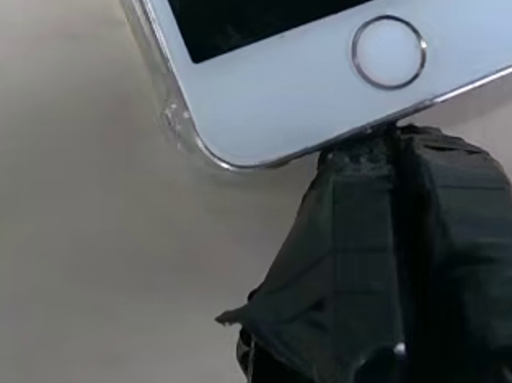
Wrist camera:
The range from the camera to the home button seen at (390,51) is 9 centimeters.
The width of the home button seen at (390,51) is 1 centimeter.
